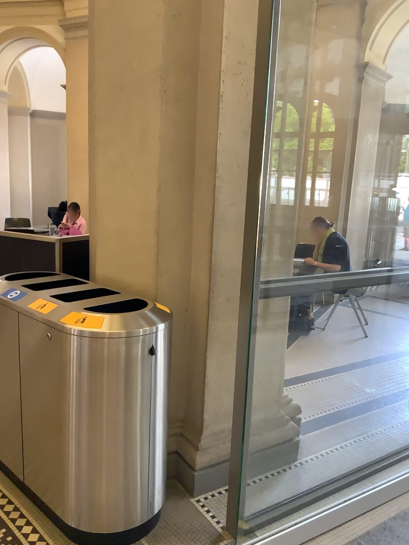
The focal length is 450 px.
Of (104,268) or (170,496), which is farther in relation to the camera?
(104,268)

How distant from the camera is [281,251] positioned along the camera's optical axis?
2.44 m

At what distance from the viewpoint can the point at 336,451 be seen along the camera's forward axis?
2.76 m

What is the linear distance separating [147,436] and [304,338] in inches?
125

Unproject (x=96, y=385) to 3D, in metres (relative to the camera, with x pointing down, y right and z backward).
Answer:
(0.45, -0.43, -1.79)

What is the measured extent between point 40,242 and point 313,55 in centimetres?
194

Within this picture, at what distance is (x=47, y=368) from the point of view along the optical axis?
6.25 feet

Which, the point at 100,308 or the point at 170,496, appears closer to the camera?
the point at 100,308

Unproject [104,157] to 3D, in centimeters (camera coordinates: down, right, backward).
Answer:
(-62, -55, -247)

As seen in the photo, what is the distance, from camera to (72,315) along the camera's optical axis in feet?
6.08

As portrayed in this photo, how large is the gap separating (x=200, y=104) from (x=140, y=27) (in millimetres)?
474

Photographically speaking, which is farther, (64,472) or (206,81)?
(206,81)

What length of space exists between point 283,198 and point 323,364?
2.24 metres

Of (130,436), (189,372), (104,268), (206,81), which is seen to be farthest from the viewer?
(104,268)

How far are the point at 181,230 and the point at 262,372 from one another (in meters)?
0.90

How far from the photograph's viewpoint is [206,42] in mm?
2096

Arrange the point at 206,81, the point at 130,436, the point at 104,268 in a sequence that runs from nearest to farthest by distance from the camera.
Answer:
the point at 130,436 → the point at 206,81 → the point at 104,268

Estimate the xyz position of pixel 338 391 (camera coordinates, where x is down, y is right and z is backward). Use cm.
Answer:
(95, 105, -359)

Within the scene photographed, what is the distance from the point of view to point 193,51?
7.07 ft

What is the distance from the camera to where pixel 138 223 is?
236 cm

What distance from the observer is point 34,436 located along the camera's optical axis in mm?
2072

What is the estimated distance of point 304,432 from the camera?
299 cm

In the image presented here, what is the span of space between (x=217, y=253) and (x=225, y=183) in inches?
13.5
